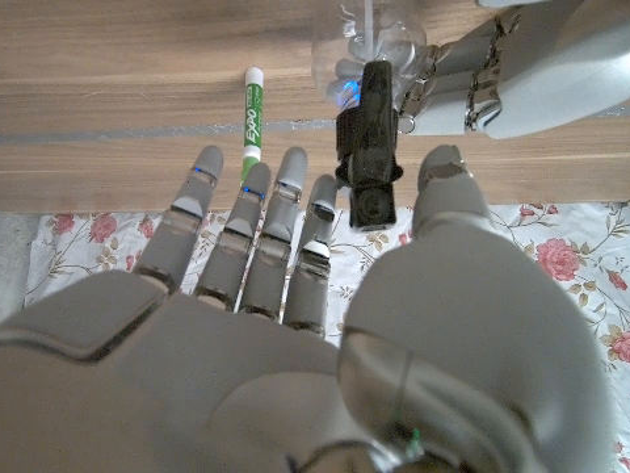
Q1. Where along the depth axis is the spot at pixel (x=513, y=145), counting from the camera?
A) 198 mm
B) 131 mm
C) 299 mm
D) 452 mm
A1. D)

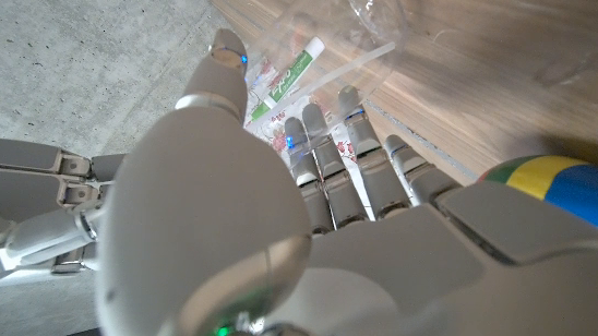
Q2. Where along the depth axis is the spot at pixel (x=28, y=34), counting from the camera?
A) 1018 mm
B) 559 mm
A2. B)

